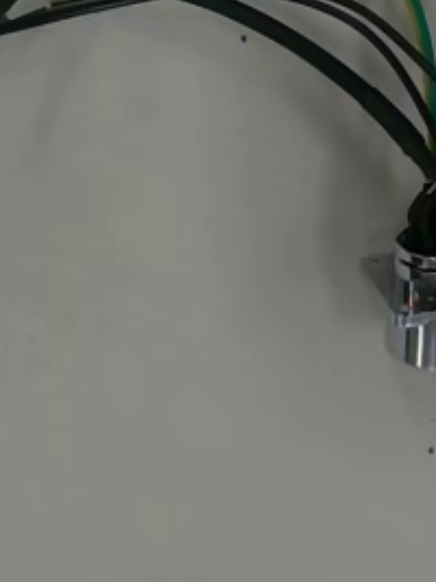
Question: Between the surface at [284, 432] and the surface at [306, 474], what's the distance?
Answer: Roughly 1.2 cm.

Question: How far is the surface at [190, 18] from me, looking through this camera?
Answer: 21.1 cm.

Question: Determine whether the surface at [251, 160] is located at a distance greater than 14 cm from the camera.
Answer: Yes

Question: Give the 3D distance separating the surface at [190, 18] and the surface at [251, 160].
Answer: That's roughly 3.8 cm.

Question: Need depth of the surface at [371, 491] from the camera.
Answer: About 21.9 cm.

